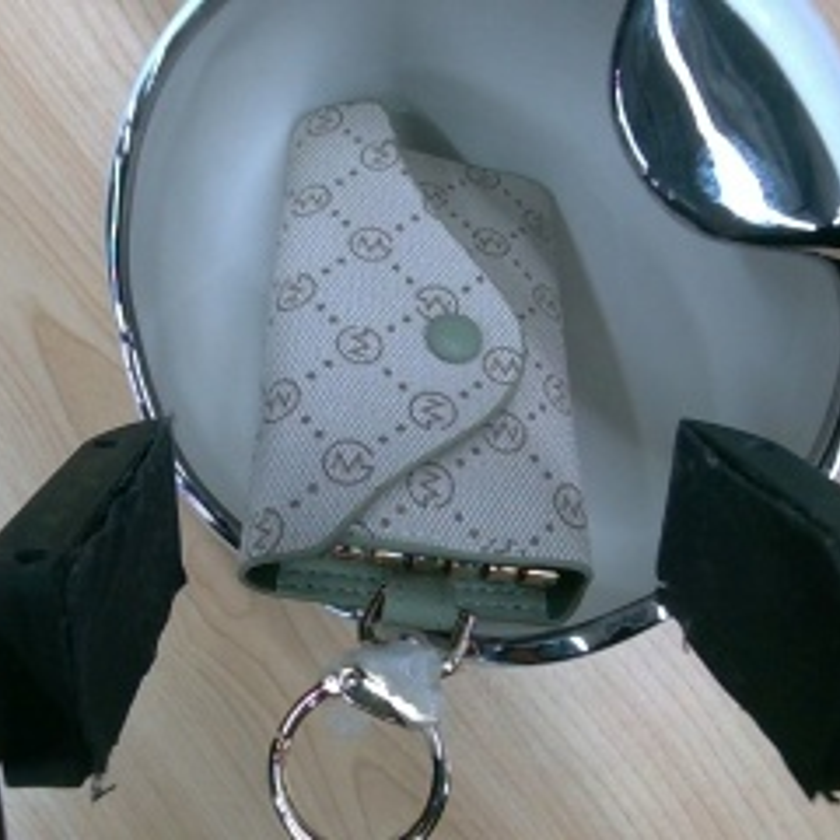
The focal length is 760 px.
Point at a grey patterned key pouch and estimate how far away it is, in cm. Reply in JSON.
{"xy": [414, 498], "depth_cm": 12.9}
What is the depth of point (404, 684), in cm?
12.1
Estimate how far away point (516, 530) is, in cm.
13.1
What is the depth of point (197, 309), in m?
0.152
